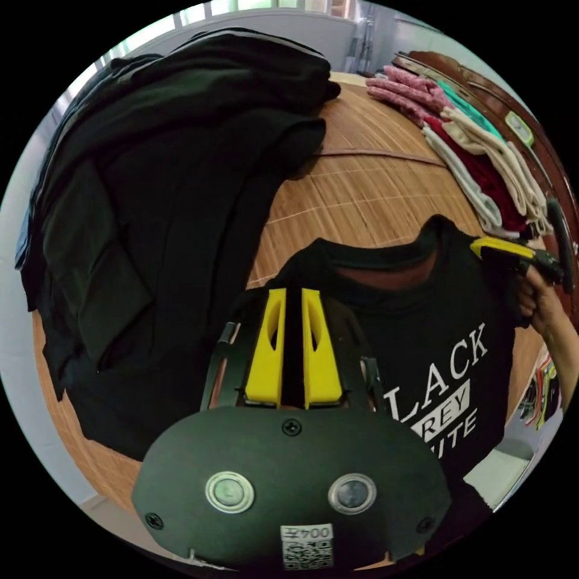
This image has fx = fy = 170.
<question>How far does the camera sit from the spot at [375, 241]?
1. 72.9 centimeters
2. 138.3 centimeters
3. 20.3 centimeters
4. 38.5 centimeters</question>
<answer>3</answer>
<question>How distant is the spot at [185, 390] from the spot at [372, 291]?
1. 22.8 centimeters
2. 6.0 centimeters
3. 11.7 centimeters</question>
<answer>1</answer>
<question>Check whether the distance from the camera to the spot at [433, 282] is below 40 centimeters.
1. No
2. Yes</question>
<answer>2</answer>
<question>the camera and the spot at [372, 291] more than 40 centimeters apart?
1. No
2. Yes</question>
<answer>1</answer>
